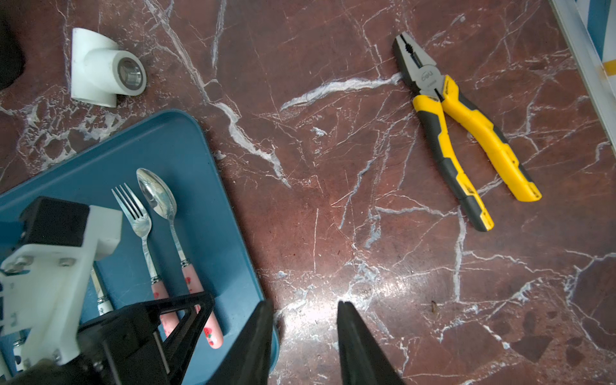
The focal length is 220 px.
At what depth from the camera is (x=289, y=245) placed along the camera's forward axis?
8.70 inches

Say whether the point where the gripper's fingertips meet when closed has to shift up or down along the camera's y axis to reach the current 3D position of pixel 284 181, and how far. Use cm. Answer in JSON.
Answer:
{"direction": "up", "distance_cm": 5.9}

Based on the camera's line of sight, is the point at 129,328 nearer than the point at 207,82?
Yes

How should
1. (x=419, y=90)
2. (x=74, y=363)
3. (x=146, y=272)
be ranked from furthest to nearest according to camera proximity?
(x=146, y=272) → (x=419, y=90) → (x=74, y=363)

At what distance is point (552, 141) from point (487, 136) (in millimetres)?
64

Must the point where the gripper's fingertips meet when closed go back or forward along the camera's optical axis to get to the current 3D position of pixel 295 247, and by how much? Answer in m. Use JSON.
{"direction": "forward", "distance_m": 0.125}

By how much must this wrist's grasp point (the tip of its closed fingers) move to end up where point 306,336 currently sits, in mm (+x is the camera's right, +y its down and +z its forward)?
(2, 89, 125)

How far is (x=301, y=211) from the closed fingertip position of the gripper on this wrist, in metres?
0.128

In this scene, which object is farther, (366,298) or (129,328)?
(366,298)

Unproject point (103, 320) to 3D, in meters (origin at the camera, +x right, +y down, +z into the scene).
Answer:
(-0.123, 0.075, 0.133)

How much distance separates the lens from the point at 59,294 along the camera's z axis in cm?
12.2

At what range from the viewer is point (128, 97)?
240 mm

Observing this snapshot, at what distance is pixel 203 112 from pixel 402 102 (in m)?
0.202

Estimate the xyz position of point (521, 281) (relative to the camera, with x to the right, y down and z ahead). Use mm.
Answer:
(199, 78, 196)

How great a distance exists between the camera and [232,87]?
22.6 centimetres

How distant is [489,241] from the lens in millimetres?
199

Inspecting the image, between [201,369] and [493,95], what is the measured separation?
1.255 feet

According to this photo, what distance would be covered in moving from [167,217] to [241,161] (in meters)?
0.089

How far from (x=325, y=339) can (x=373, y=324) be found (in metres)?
0.050

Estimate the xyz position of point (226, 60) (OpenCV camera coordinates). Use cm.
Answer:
(-8.0, -12.6, 22.6)

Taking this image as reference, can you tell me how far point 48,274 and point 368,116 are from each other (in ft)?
0.823

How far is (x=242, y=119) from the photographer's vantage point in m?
0.225

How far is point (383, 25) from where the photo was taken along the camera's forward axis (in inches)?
8.15

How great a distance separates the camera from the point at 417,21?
203 millimetres

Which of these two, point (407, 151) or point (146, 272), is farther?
point (146, 272)

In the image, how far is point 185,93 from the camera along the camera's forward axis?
0.232 m

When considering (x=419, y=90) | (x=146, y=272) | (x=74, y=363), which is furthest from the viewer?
(x=146, y=272)
